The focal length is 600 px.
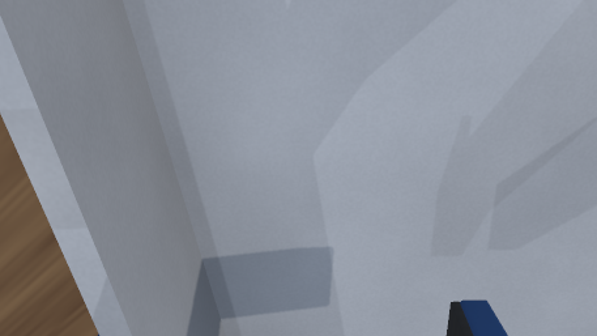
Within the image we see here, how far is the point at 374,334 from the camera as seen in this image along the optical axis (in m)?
0.17

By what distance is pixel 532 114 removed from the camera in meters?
0.14

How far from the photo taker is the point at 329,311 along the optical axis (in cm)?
16.1

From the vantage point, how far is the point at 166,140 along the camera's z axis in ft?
0.45

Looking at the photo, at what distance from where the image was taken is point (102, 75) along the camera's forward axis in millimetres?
103

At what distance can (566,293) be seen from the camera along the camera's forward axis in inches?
6.34

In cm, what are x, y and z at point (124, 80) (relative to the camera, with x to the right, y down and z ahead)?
(-3.3, -1.7, 11.5)

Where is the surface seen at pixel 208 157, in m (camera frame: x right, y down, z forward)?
(-0.021, -0.002, 0.139)

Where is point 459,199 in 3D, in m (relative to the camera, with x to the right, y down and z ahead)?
(0.039, 0.008, 0.146)

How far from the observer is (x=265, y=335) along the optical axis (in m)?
0.16

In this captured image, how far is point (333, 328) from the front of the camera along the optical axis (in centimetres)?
16.4

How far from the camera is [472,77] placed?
0.13 meters
